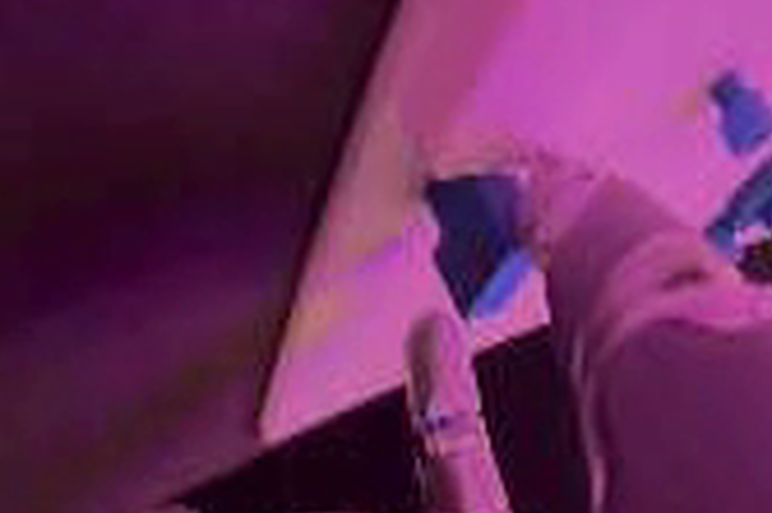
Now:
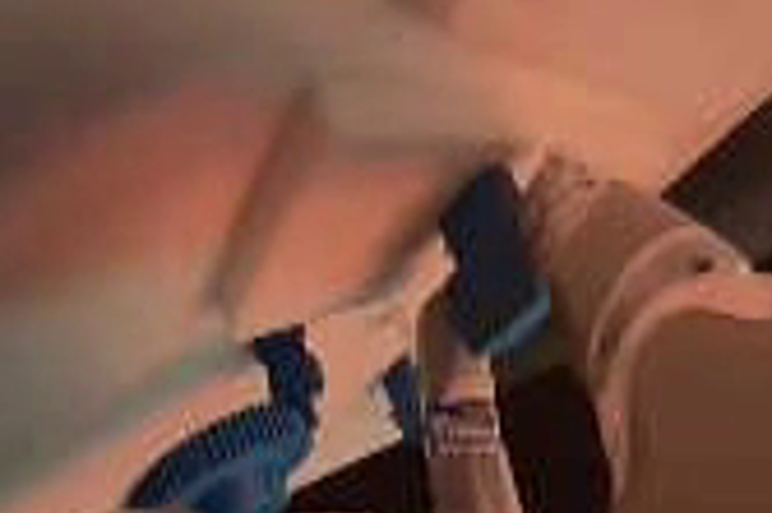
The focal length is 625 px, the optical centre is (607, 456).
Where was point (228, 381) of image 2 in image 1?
out of view
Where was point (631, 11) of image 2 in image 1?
out of view
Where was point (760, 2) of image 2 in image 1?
out of view
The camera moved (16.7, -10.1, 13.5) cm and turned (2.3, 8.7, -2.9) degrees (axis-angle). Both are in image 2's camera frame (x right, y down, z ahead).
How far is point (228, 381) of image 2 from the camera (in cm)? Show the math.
Same point in image 1: out of view, so can't triangulate
Depth ≈ 14.2 cm
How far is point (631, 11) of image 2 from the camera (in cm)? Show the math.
Same point in image 1: out of view, so can't triangulate
Depth ≈ 10.2 cm
